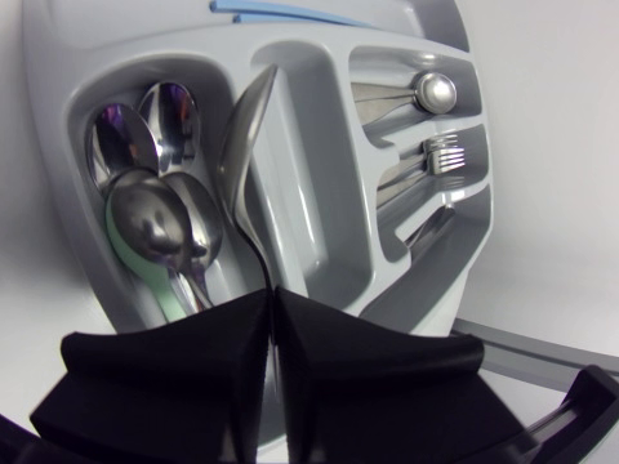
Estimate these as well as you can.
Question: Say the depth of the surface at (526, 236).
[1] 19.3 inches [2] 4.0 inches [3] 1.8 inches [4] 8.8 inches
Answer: 1

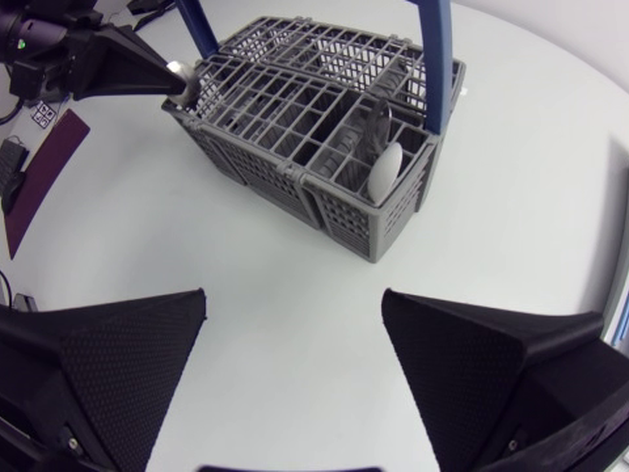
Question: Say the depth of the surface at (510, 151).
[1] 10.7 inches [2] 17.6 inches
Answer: 1

